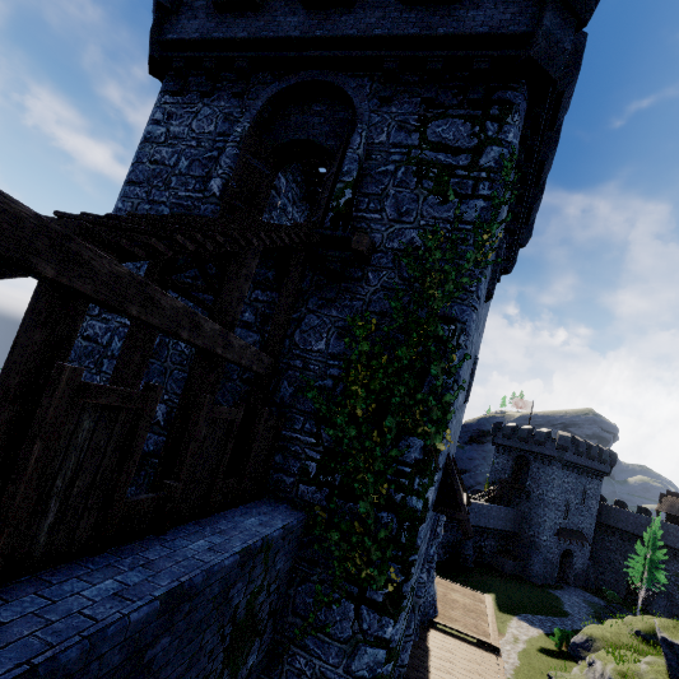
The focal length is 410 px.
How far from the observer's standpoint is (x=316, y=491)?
776cm

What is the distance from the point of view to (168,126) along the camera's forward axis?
457 inches

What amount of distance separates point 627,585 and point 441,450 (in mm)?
60008

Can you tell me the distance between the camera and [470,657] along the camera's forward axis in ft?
38.7

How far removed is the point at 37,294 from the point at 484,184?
25.7ft

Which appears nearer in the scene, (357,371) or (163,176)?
(357,371)

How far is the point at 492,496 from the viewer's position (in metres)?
46.9

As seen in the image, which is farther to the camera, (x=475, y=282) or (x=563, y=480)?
(x=563, y=480)

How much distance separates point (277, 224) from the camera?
8952 mm

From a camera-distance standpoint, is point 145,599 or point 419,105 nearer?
point 145,599

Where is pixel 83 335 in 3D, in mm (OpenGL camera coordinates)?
(-6360, 58, -10550)

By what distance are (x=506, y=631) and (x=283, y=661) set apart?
3000 cm

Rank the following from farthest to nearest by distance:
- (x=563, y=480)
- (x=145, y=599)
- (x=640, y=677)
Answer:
(x=563, y=480), (x=640, y=677), (x=145, y=599)

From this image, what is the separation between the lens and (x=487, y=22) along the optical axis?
8894 millimetres

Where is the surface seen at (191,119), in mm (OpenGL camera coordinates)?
(-3881, 5812, -11422)

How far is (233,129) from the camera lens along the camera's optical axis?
34.8 feet

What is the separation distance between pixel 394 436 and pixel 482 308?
4628 mm

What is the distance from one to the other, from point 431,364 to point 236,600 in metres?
4.94

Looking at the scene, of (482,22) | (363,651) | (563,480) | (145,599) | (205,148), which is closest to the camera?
(145,599)

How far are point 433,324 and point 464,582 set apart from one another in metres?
39.5

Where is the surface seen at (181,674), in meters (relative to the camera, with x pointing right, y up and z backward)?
(-1.62, -3.46, -4.09)

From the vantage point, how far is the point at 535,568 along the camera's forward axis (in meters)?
43.6

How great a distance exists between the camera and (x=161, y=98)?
39.3 feet
